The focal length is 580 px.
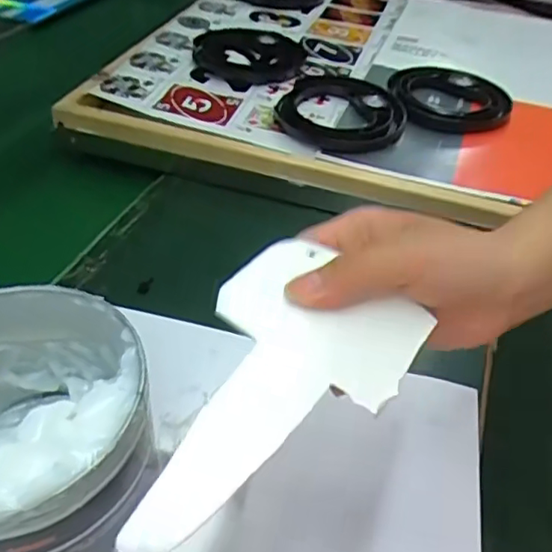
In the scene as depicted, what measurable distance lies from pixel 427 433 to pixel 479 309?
14.2 centimetres

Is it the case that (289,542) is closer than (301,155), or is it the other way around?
(289,542)

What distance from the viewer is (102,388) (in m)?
0.27

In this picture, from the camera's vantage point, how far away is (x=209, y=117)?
1.895 feet

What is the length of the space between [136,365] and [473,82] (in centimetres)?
53.5

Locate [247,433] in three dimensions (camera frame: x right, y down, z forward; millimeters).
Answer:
(-10, 58, 215)

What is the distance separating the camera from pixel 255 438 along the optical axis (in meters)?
0.21

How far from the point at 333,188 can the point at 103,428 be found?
34.2 centimetres

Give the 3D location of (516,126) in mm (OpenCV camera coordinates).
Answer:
(257, -160, 623)

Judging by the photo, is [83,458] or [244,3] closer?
[83,458]

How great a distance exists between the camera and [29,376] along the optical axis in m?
0.35

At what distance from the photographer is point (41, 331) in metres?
0.33

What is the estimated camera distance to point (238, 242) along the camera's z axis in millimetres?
570

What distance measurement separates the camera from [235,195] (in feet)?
1.81

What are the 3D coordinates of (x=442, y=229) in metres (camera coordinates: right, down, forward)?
(0.078, -0.022, 0.272)

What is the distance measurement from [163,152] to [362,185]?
0.624 ft

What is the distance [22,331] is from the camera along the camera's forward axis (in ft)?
1.07

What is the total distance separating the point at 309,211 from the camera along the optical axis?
1.791 feet

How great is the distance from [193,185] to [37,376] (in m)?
0.25

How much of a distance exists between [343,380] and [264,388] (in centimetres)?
3.4

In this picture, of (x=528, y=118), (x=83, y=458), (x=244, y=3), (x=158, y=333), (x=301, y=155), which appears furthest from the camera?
(x=244, y=3)

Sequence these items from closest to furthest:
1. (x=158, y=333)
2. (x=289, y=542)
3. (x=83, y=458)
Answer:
(x=83, y=458) → (x=289, y=542) → (x=158, y=333)

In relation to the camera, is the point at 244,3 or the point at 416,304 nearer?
the point at 416,304
